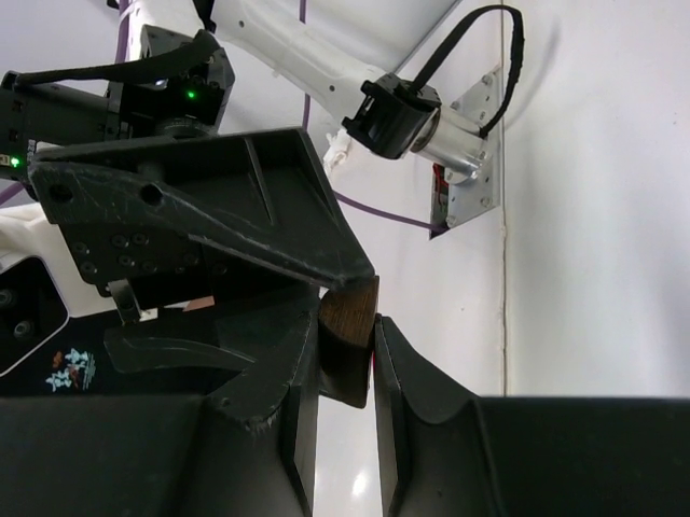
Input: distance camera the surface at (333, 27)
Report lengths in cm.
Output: 80.4 cm.
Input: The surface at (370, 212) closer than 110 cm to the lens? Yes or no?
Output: Yes.
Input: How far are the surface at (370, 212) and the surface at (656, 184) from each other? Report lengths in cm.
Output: 46.4 cm.
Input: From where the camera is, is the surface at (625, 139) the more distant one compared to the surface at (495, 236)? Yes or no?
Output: No.
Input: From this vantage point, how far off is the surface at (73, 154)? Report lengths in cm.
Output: 14.9 cm.
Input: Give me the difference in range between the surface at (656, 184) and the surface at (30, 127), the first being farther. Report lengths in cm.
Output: 11.4 cm.
